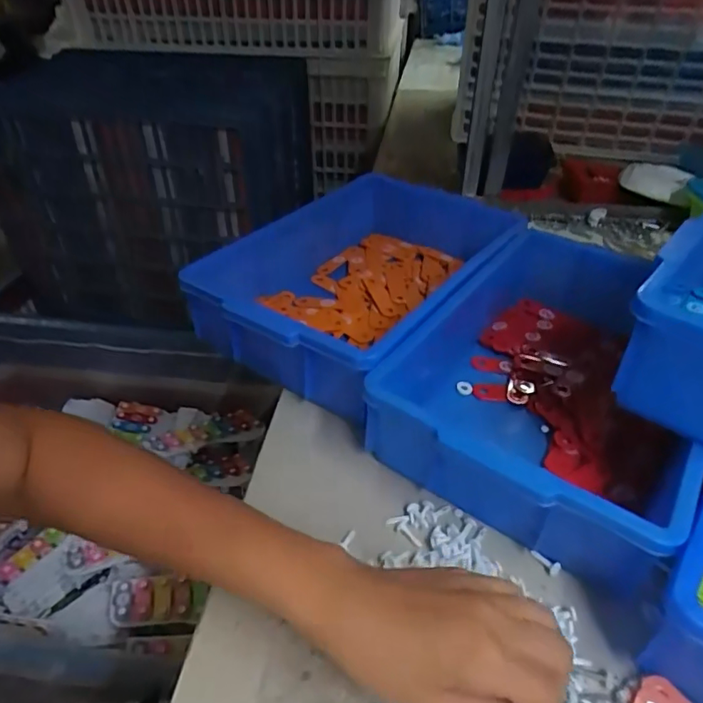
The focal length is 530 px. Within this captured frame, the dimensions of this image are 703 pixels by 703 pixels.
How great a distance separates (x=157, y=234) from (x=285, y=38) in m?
0.490

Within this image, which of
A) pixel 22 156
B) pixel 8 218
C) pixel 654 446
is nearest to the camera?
pixel 654 446

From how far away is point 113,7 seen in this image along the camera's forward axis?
3.836ft

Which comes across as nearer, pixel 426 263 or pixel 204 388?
pixel 426 263

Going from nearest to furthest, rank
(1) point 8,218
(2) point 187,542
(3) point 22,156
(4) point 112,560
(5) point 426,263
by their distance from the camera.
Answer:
1. (2) point 187,542
2. (5) point 426,263
3. (4) point 112,560
4. (3) point 22,156
5. (1) point 8,218

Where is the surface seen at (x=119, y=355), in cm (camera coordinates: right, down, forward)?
(-48.4, 0.8, 111.4)

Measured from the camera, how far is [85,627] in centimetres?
78.2

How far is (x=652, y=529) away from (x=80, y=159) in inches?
41.96

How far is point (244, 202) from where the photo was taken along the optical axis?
39.93 inches

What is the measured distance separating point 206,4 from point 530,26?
0.624m

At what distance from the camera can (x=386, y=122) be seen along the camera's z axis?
138.3 centimetres

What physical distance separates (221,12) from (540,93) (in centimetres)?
66.5

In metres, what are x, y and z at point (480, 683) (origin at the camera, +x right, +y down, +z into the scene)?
(0.068, 0.174, 0.280)

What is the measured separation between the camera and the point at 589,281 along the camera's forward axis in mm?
694

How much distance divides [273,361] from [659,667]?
0.383m

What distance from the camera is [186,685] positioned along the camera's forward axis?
341 millimetres

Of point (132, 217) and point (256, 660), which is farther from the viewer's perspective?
point (132, 217)

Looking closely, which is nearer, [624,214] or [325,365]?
[325,365]

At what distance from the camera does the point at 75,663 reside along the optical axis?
0.621 m

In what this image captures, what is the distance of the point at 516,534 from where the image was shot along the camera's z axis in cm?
42.4

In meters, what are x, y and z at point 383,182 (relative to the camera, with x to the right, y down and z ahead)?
(0.046, -0.237, 0.749)

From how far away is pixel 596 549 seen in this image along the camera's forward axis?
0.368 metres

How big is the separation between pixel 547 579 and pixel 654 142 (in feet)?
3.524
